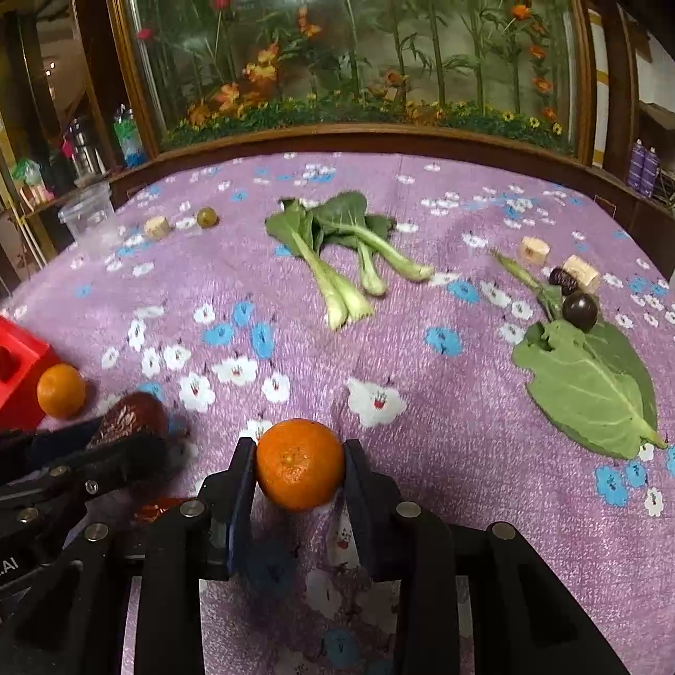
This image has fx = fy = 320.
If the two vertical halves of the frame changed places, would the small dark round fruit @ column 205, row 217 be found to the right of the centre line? Yes
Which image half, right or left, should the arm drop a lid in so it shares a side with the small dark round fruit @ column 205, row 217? Left
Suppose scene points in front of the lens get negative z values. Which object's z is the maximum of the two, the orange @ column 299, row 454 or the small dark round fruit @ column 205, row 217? The orange
